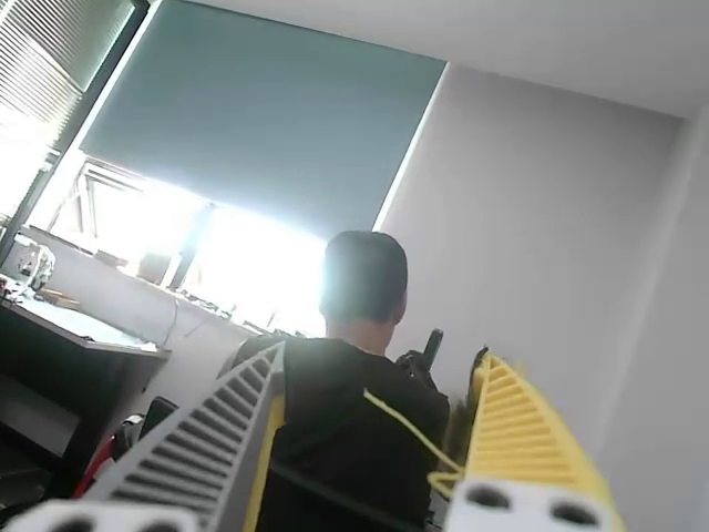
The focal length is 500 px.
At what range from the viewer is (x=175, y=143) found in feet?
6.717

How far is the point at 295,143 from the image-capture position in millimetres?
1940

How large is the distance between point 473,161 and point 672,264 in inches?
27.04

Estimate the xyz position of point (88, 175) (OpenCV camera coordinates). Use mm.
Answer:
(-1142, -378, 2272)

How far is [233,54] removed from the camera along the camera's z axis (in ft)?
6.851

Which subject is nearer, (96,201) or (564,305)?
(564,305)

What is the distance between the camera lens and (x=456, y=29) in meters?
1.681

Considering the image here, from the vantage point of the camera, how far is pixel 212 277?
204.6cm

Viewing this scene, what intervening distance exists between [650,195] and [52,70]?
2081 mm

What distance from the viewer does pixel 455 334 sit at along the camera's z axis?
1.653m

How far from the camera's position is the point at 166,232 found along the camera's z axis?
2.136 meters

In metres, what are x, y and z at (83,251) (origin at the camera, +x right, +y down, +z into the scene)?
(-1.118, -0.038, 2.186)

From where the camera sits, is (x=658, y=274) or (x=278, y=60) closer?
(x=658, y=274)

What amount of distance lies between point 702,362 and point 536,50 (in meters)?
1.034

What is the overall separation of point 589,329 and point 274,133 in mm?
1314

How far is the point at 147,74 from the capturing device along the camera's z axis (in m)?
2.151

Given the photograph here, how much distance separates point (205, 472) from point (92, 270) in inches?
91.37

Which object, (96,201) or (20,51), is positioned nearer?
(20,51)

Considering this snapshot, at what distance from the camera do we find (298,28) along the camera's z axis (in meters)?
2.058

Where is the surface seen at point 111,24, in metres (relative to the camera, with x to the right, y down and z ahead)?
(-0.890, -0.905, 1.948)

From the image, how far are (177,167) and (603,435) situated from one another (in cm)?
175.4
